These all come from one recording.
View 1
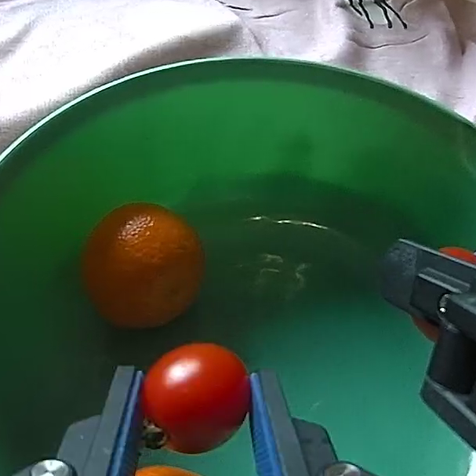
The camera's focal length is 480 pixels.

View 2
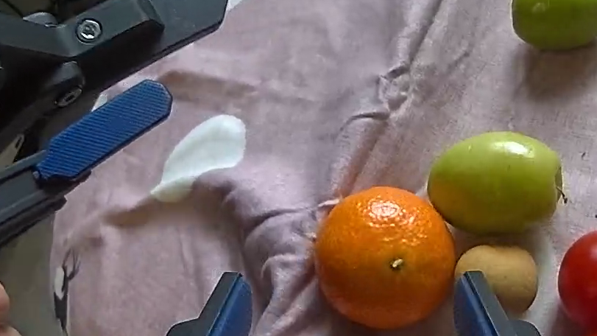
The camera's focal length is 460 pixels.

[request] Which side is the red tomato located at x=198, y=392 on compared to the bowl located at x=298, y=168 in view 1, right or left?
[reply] Left.
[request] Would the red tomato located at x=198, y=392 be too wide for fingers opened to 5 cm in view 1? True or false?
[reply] False.
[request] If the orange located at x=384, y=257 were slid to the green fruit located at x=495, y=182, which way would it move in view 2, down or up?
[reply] Up.
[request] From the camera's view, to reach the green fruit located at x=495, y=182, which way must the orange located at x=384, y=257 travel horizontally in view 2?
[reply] Right.
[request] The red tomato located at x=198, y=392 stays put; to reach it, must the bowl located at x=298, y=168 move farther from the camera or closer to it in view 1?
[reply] Closer.
